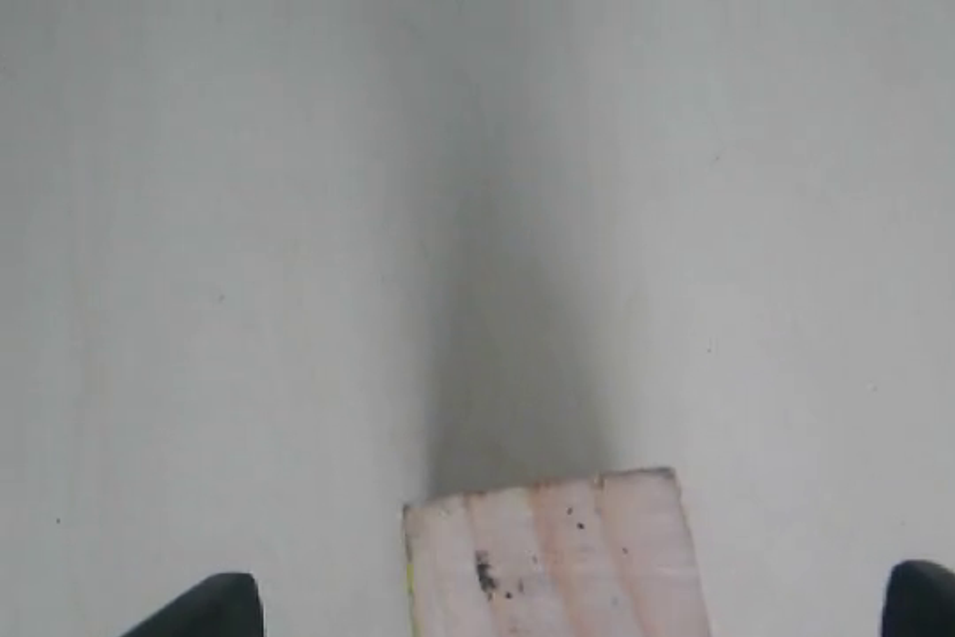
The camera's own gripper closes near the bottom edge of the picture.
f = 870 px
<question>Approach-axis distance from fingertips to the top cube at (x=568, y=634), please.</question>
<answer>approx. 0.021 meters</answer>
